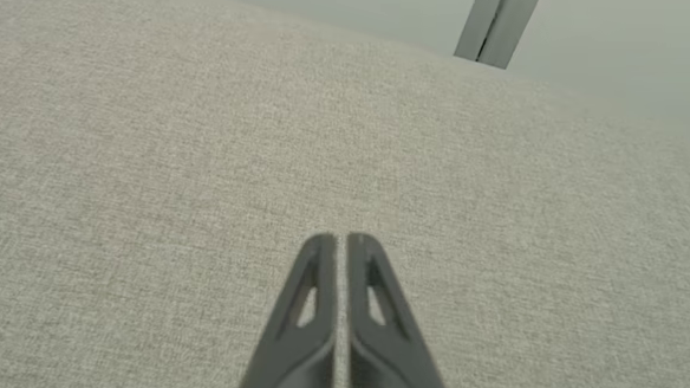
distance camera to point x=128, y=340 (centimetres): 18.2
point x=109, y=0 distance from lens (centimetres): 38.0
point x=536, y=382 depth estimate (centimetres): 20.9
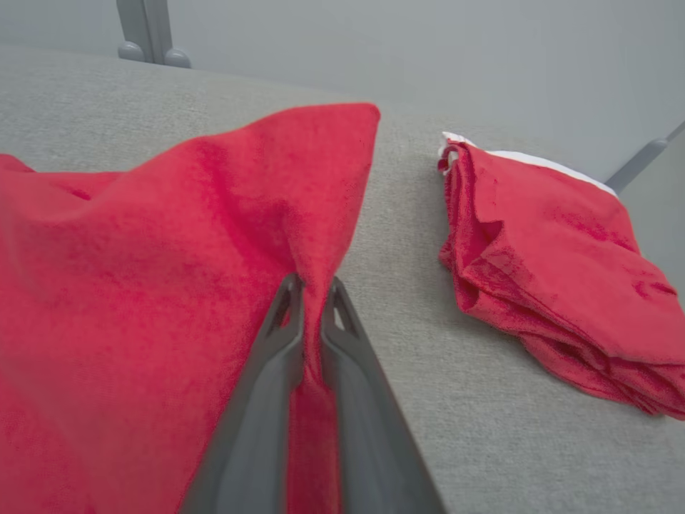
distance camera to point x=544, y=297 (centimetres): 17.4
point x=93, y=81 distance from lens (centimetres): 25.2
point x=56, y=59 depth estimate (centimetres): 26.3
